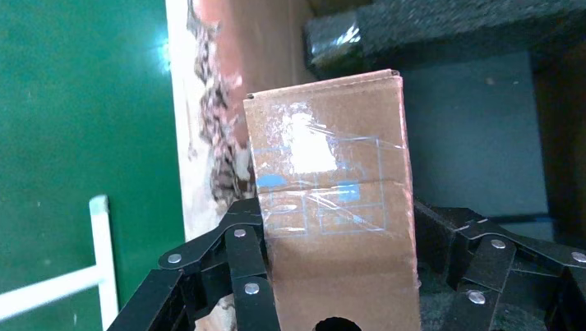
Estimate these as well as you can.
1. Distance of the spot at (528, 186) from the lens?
Approx. 15.0 inches
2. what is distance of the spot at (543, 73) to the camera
Approx. 15.0 inches
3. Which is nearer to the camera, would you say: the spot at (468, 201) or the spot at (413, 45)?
The spot at (413, 45)
